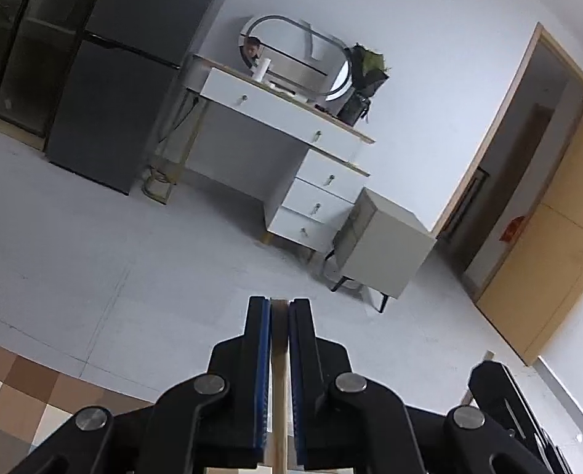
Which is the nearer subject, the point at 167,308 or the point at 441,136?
the point at 167,308

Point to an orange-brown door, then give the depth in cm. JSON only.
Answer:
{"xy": [579, 221], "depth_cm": 213.3}

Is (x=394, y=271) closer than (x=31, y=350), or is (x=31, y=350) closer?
(x=31, y=350)

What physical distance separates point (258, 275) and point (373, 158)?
1.040 metres

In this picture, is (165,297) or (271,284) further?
(271,284)

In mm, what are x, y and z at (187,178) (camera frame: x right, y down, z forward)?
(-595, -331, 2103)

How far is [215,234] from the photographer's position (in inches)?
69.27

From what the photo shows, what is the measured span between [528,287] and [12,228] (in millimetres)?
3056

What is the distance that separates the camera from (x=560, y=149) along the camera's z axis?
2.483 metres

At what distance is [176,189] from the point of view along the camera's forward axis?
1979 mm

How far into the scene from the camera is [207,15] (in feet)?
4.646

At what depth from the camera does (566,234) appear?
2215 mm

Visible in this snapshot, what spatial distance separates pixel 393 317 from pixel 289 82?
4.482 ft

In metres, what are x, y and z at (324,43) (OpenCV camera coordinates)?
(0.189, -1.045, 1.867)

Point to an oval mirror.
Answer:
[295, 58]

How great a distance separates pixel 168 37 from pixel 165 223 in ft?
2.645

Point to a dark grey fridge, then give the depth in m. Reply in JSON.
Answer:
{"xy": [154, 43], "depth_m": 1.342}

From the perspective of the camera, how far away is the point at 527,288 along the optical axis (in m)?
2.422

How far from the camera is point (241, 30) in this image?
179.5 cm

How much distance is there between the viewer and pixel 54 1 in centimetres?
124.6
